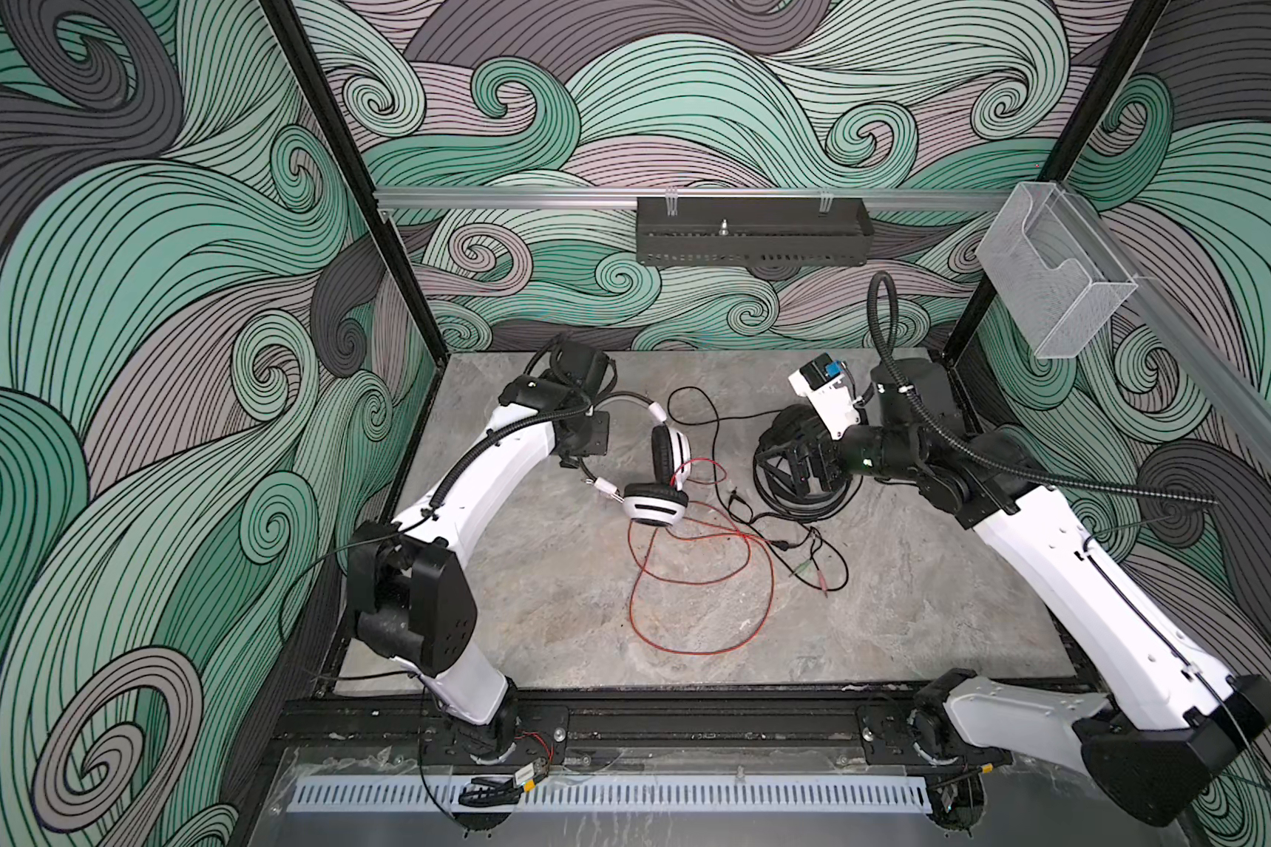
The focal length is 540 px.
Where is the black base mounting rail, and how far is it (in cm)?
(561, 727), 75.0 cm
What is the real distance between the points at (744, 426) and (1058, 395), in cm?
56.5
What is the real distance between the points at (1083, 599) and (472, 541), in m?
0.510
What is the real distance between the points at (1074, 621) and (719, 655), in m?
0.512
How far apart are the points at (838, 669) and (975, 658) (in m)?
0.210
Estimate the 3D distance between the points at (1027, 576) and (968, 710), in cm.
25.1
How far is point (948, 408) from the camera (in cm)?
51.9
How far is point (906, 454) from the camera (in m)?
0.548
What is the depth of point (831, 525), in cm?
96.9
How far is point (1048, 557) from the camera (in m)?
0.435
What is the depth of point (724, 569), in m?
0.912
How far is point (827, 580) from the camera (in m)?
0.902
